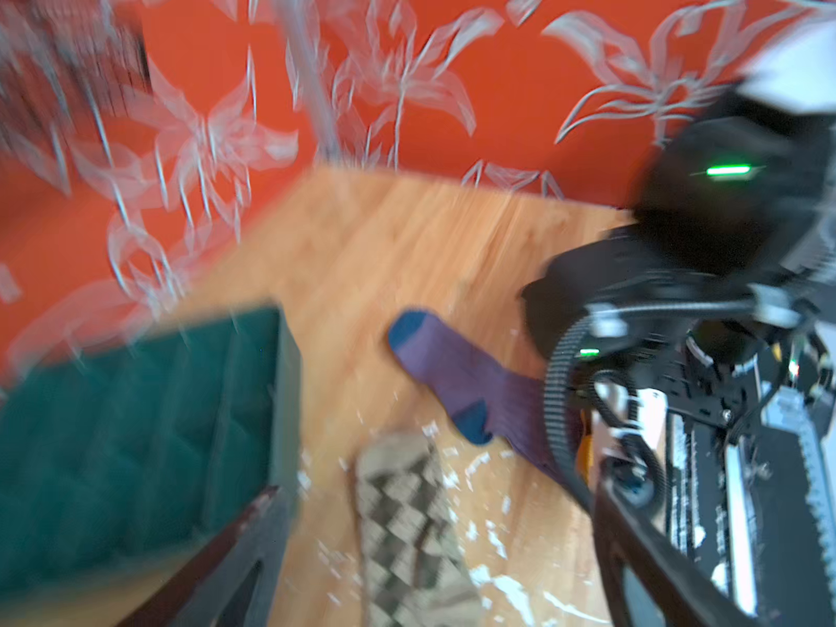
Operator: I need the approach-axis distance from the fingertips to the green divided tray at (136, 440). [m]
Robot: 0.216
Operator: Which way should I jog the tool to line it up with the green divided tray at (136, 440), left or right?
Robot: left
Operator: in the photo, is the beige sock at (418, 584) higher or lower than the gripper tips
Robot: lower
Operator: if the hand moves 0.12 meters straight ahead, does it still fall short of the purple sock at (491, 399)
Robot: yes
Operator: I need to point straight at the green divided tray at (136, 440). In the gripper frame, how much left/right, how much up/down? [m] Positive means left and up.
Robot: [0.315, -0.204]
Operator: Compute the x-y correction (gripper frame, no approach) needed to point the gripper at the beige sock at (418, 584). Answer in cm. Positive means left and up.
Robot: [1.1, -24.8]
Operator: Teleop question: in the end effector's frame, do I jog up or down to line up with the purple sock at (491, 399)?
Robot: down
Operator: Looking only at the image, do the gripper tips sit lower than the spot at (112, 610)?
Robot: no
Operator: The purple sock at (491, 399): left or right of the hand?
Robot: right
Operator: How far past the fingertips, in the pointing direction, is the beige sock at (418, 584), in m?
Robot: 0.107
